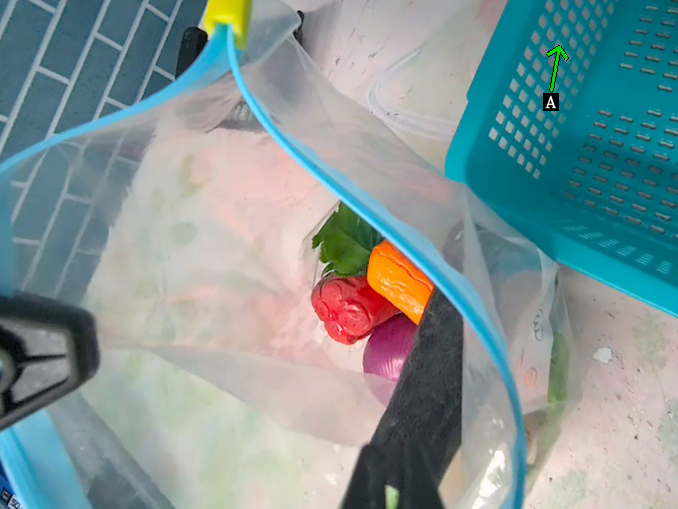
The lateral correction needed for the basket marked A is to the right.
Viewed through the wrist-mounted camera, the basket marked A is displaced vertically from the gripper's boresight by 2.7 centimeters up.
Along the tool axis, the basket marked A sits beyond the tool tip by 26.9 centimeters.
